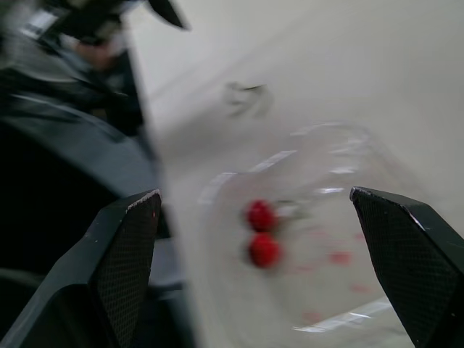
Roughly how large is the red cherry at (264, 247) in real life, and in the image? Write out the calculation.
Physical size ~ 3.2 cm
Opposite edges: (264, 233), (264, 267)
Size in the image = 267 - 233 = 34 px
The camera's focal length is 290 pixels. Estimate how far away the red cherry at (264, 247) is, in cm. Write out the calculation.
Depth = focal length * physical size / size in the image = 290 * 3.2 / 34 = 27.3 cm
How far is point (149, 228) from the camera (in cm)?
8.6
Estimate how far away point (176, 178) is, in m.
0.375
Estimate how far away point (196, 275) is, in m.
0.305
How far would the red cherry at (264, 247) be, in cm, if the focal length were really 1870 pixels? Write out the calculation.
Depth = focal length * physical size / size in the image = 1870 * 3.2 / 34 = 176.0 cm
